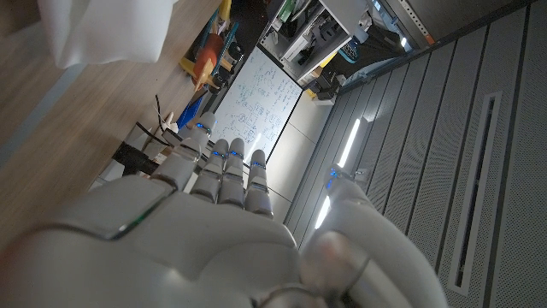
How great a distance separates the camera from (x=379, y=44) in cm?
184.0

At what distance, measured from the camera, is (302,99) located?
2.390 meters

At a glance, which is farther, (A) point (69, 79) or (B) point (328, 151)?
(B) point (328, 151)

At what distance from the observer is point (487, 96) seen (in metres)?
1.215

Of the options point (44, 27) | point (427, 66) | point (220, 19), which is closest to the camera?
point (44, 27)

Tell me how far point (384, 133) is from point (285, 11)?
1.342m

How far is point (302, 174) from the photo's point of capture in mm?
2518

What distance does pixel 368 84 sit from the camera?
7.207 feet

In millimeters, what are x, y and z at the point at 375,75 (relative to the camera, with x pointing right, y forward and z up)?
(1186, 2122, 857)

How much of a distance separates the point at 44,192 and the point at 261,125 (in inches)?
73.02

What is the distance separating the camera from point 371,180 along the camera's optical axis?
5.469ft

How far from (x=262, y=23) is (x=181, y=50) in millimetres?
320

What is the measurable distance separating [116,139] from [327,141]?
2.250m

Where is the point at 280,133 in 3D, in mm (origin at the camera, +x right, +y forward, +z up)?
(125, 2164, 261)

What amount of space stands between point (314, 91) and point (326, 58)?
1.875 ft

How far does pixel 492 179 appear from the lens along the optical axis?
103.0cm

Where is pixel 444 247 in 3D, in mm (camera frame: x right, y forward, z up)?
(1000, 1088, -472)

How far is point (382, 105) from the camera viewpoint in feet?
6.201

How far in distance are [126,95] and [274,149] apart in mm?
2024

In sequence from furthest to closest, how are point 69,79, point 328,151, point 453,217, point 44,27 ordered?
1. point 328,151
2. point 453,217
3. point 69,79
4. point 44,27

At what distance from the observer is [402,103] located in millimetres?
1731

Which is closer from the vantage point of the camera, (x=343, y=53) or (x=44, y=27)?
(x=44, y=27)
